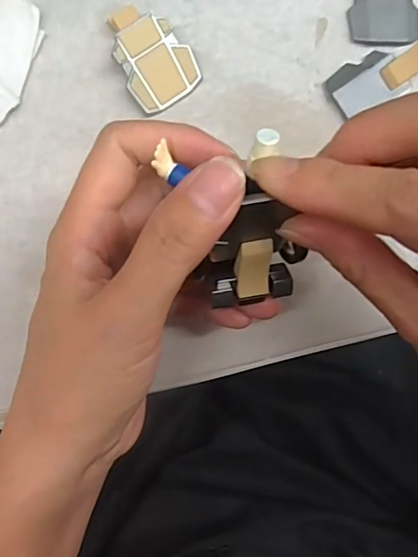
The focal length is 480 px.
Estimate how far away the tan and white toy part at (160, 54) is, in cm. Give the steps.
Edge pixels: (123, 7), (178, 102)
Real size ≈ 5.1 cm
Apparent size = √((178 − 123)² + (102 − 7)²) = 110 px
Distance from the camera = focal length × real size ÷ apparent size = 480 × 5.1 ÷ 110 = 22.3 cm
